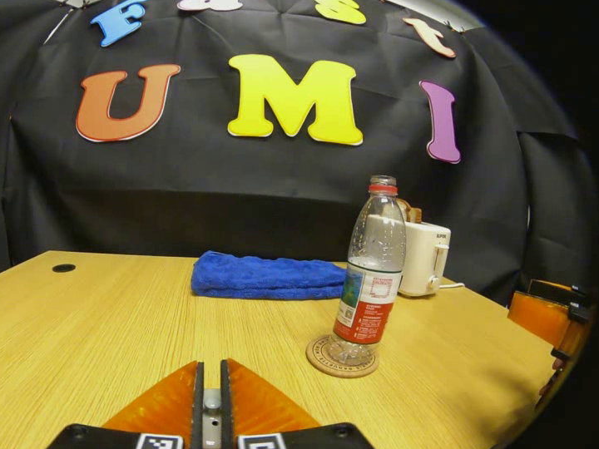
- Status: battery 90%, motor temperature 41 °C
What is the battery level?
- The battery level is 90%.
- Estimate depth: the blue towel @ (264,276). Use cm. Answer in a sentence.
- The camera is 45.7 cm from the blue towel @ (264,276).
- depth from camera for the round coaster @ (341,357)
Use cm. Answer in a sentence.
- It's 25.9 cm away.
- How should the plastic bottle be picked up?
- Grip it gently around the middle and keep it upright.
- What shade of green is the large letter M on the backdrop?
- It isn't green; the M is yellow.
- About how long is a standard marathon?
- A standard marathon is about 42.2 kilometres long.
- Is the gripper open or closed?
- The gripper is almost closed, with only a narrow gap between its fingers.
